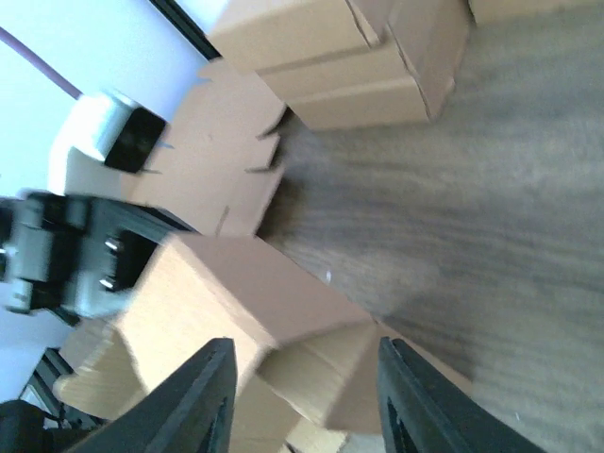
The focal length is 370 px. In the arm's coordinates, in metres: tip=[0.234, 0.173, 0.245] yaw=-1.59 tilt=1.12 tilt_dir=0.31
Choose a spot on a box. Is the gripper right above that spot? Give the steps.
Box: pixel (257, 35)
Going straight down, the gripper lands at: (492, 430)
Gap right in the image ≈ -0.101 m
Gap up in the image ≈ 0.349 m
Image right, in the arm's axes = (cos(yaw), sin(yaw)) = (cos(-1.59), sin(-1.59)) = (-0.019, -1.000)
Image up, in the arm's axes = (-sin(yaw), cos(yaw)) = (1.000, -0.019)
Move = gap right × image right + gap up × image up = -0.101 × (-0.019, -1.000) + 0.349 × (1.000, -0.019) = (0.351, 0.094) m
New position = tip + move = (0.234, 0.173) + (0.351, 0.094) = (0.585, 0.267) m
Length of the move = √(0.351² + 0.094²) = 0.363 m
Lined up (within 0.02 m)? 0.363 ≥ 0.02, so no
